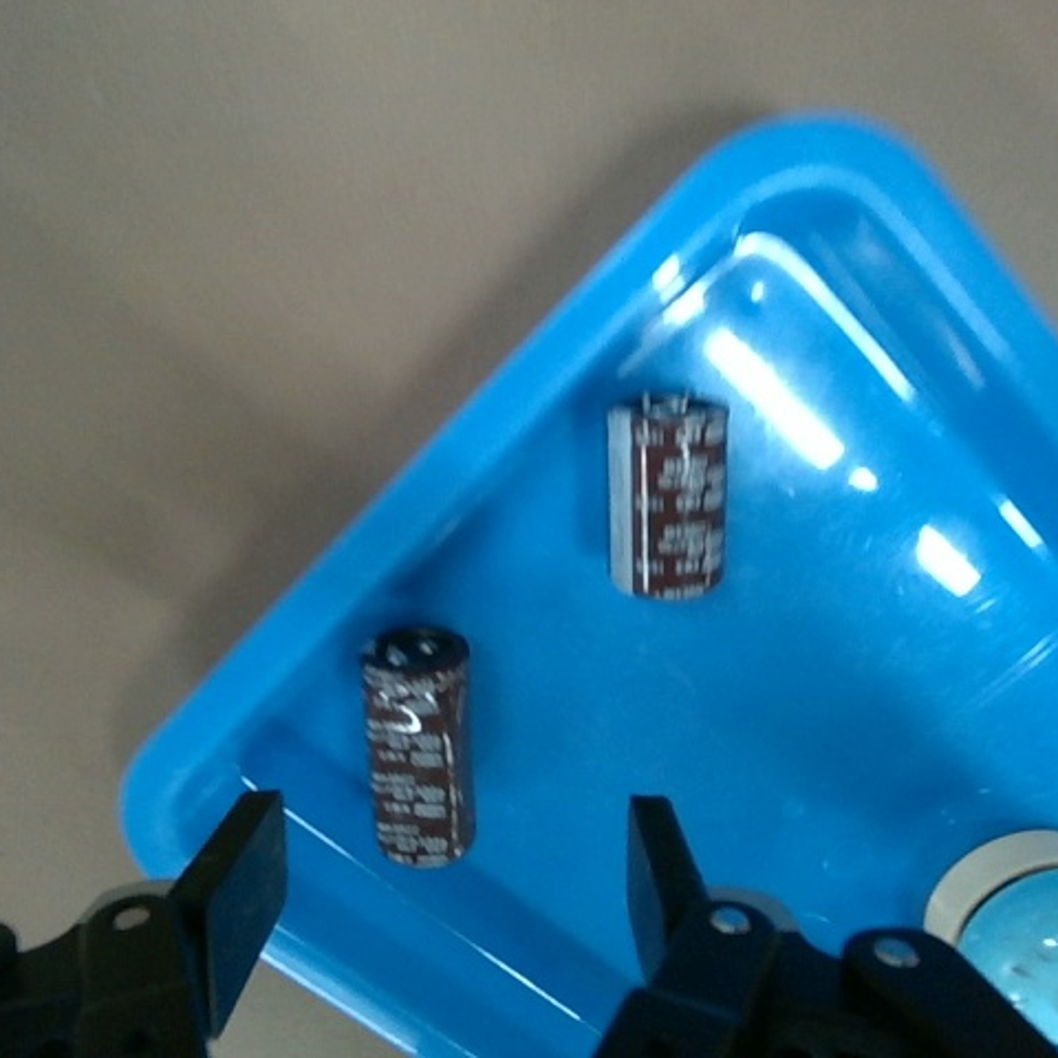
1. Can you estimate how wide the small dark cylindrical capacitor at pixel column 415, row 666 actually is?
The small dark cylindrical capacitor at pixel column 415, row 666: about 0.026 m.
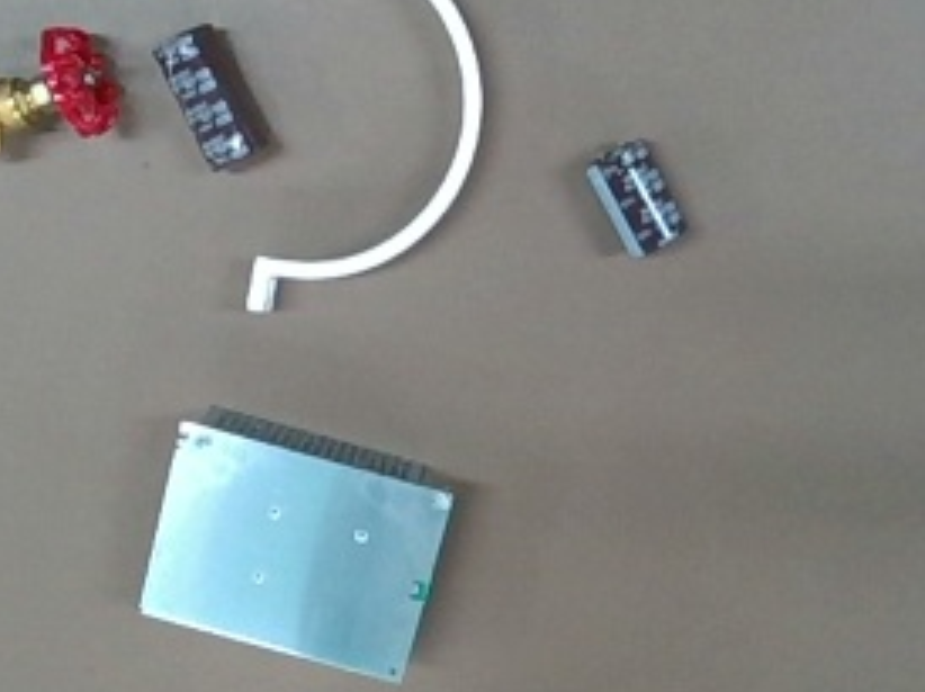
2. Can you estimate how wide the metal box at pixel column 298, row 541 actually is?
The metal box at pixel column 298, row 541: about 0.129 m.
